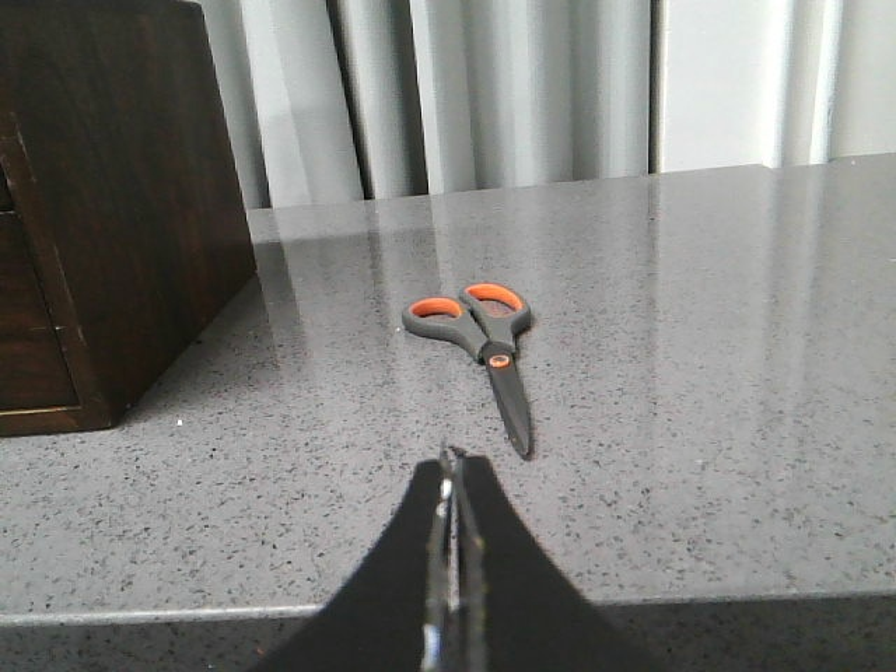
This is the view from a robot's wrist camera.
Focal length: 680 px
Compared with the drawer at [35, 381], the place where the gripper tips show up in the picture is lower.
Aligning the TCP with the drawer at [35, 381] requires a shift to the left.
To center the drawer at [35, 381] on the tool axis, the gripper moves 20.3 centimeters to the left and 7.6 centimeters down.
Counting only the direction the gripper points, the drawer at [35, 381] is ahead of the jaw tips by 21.3 centimeters.
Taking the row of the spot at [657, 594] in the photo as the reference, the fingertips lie above it.
